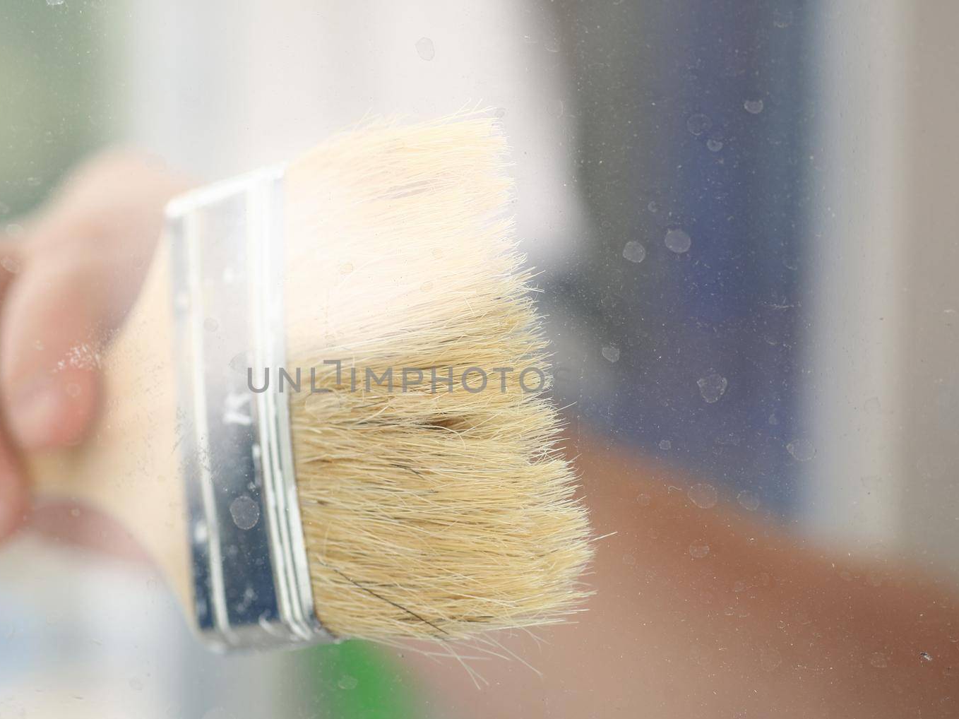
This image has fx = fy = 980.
Report the depth value at the paintbrush. Answer in a sentence.
The depth is 14.8 cm.
What depth does the camera see the metal ferrule at? Tell me briefly.
Approximately 14.9 cm.
depth of the wooden brush handle
Answer in a sentence.
It's roughly 15.7 cm from the lens.
